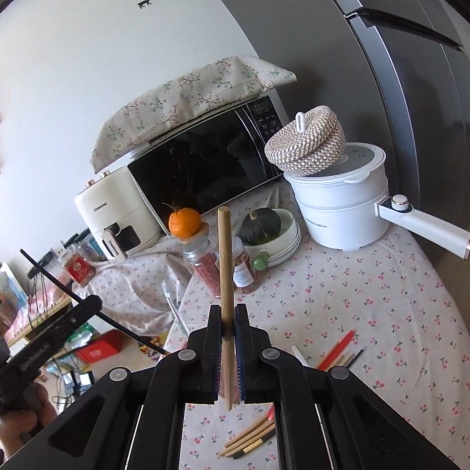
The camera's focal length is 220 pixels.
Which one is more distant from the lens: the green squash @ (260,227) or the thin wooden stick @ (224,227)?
The green squash
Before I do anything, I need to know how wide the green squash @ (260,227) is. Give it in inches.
4.4in
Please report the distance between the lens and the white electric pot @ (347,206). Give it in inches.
14.6in
